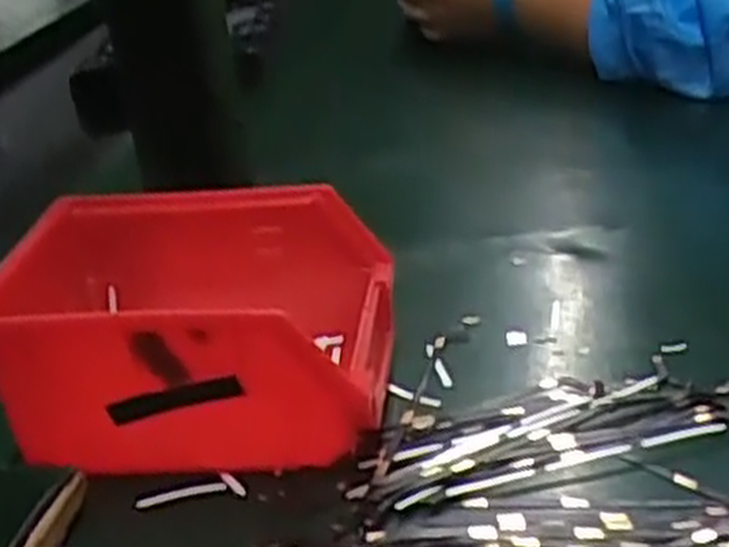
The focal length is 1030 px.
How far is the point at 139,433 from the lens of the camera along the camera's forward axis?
37.7 centimetres

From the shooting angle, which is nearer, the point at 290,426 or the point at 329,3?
the point at 290,426

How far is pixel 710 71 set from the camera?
70.1 centimetres

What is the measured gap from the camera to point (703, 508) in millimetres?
334

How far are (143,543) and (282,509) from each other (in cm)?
4.8

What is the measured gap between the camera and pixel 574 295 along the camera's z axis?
1.557ft

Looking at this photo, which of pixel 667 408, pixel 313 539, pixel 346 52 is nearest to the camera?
pixel 313 539

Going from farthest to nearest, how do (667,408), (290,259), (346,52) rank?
(346,52), (290,259), (667,408)

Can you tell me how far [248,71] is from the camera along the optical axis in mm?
906

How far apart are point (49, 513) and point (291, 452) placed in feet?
0.275

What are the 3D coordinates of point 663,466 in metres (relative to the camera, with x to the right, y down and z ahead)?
(0.105, 0.067, 0.358)

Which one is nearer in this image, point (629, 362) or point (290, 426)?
point (290, 426)

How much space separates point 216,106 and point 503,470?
0.254 meters

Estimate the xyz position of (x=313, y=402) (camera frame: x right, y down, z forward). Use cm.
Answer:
(-1.7, 4.4, 35.4)

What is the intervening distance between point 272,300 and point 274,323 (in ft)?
0.355

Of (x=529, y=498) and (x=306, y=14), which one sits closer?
(x=529, y=498)

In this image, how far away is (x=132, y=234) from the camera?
1.458 feet

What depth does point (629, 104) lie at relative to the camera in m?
0.706

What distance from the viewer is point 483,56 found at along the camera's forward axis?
859 mm

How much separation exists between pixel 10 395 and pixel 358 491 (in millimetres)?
129

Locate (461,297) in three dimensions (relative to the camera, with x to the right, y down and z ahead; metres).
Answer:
(0.045, 0.011, 0.476)

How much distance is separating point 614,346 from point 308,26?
30.00 inches

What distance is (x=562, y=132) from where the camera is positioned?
0.679 meters
